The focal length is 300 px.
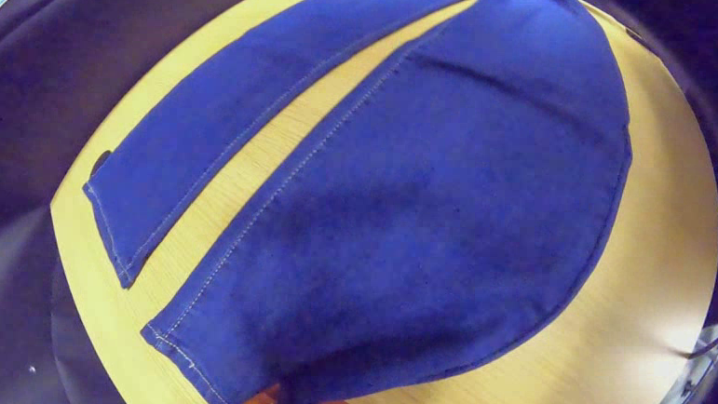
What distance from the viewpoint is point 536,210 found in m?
0.135

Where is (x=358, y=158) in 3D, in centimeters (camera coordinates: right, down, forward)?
(0.0, -2.8, 16.6)

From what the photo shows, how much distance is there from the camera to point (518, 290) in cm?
12.3

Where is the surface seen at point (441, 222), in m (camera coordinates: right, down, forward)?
(0.041, 0.010, 0.144)

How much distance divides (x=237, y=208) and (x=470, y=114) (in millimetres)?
157

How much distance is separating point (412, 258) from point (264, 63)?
0.211 meters

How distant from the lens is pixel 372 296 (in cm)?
13.7

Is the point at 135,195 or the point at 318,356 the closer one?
the point at 318,356

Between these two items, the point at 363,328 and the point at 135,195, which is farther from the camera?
the point at 135,195

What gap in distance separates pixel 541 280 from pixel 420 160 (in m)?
0.093

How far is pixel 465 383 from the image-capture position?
114 millimetres

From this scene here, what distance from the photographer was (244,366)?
0.436 ft

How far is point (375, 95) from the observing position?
18.0 cm

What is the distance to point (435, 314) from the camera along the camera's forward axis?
12.8 centimetres

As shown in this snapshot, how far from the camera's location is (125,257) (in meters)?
0.181

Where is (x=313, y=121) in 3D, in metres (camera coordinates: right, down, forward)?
(-0.027, -0.060, 0.187)

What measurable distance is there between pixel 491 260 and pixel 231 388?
16.4 centimetres

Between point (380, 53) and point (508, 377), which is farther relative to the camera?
point (380, 53)

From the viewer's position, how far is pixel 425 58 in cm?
18.6

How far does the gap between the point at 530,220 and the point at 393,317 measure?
89mm

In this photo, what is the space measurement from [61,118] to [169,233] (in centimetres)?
26.3
